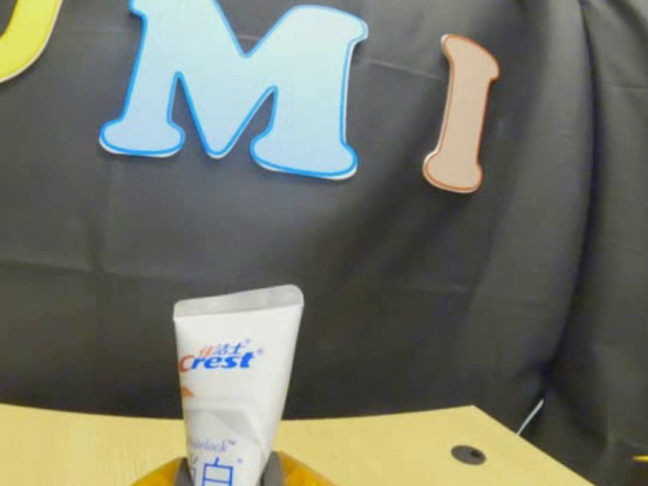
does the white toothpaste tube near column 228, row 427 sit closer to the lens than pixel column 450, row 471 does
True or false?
true

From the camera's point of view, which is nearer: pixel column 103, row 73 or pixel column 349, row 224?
That's pixel column 103, row 73.

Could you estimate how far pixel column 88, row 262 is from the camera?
59.4 cm, roughly.

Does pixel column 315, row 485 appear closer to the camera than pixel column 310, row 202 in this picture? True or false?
true

